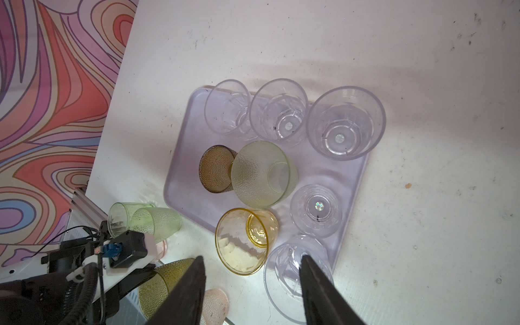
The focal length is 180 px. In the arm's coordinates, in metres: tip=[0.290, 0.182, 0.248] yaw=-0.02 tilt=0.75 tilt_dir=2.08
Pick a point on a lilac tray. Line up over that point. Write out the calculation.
Lilac tray: pixel (203, 205)
Where the gripper would land: (305, 215)
Error right in the image ≈ -0.213 m
Error up in the image ≈ 0.010 m
Image right, in the arm's axes = (cos(yaw), sin(yaw)) = (cos(-0.02), sin(-0.02)) = (1.000, -0.020)
Image up, in the arm's axes = (-sin(yaw), cos(yaw)) = (0.020, 1.000)
Move = error right · image right + error up · image up = -0.213 · (1.000, -0.020) + 0.010 · (0.020, 1.000) = (-0.213, 0.014) m
New position = tip + move = (0.290, 0.182) + (-0.213, 0.014) = (0.077, 0.196) m
Length of the move = √((-0.213)² + 0.014²) = 0.213 m
Lined up to begin with (within 0.02 m)? 0.213 ≥ 0.02, so no
